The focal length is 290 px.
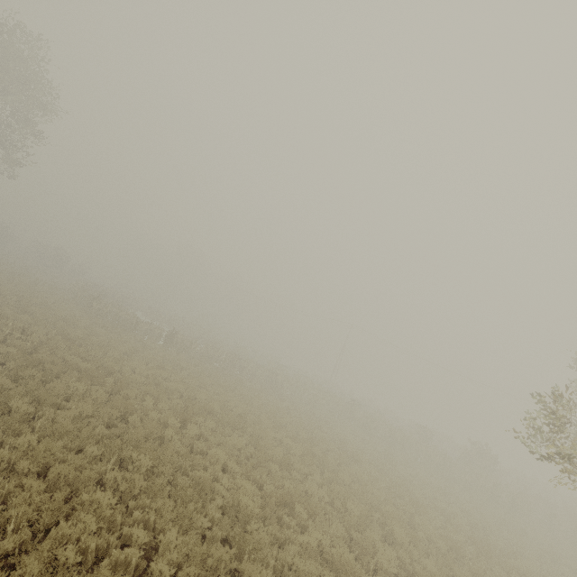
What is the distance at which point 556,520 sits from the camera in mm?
20781

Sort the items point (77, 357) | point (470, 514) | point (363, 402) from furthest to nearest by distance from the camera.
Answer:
point (363, 402), point (470, 514), point (77, 357)

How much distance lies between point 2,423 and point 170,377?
10.2 m

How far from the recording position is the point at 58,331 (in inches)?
615

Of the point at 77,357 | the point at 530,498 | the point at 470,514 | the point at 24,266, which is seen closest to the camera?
the point at 77,357

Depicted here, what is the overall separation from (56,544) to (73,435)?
4129mm

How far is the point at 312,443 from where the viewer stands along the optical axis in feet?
55.1

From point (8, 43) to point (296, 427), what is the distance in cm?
3065

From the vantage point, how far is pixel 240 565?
5949 mm

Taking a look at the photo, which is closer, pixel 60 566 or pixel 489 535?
pixel 60 566

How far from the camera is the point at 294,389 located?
29672 mm

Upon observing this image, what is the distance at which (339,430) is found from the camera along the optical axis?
21.2 meters

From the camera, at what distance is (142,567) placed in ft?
17.3

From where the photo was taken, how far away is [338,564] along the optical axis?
7230mm

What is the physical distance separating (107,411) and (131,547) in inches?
197

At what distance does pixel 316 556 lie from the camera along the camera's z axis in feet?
24.8

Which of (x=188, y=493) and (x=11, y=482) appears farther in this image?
(x=188, y=493)

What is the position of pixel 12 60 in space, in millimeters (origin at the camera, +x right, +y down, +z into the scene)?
(-18647, -15362, 19469)

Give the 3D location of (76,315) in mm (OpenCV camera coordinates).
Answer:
(-15880, 1989, 21578)

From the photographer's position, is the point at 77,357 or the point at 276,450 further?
the point at 77,357

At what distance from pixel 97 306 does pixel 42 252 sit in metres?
28.9

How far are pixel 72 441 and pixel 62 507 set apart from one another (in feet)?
9.17

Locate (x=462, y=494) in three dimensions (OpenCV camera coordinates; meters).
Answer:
(11.76, 13.96, 19.55)
